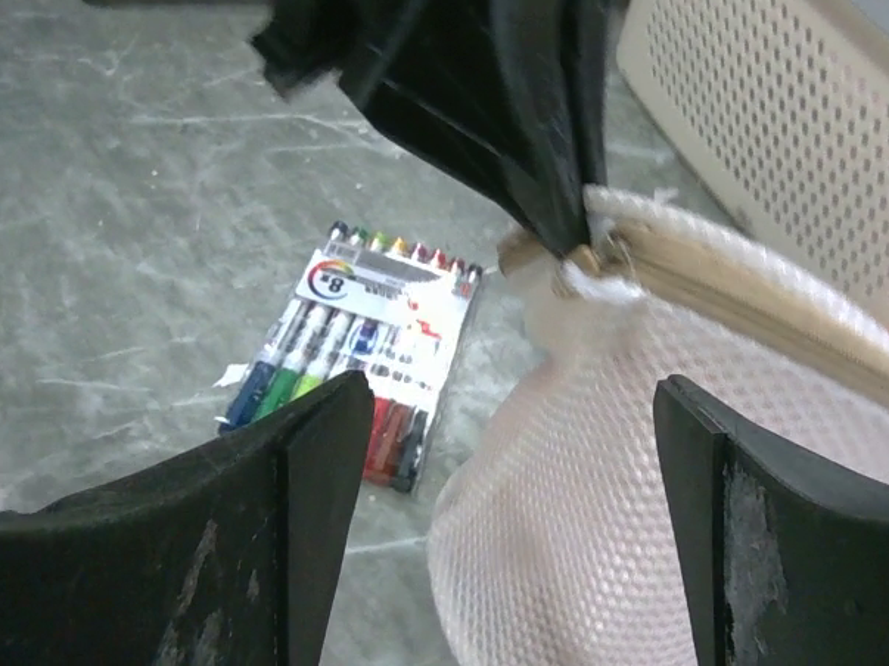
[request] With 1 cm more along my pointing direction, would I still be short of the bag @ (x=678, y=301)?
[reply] Yes.
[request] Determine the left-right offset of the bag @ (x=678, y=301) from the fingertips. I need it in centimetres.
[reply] Right by 4 cm.
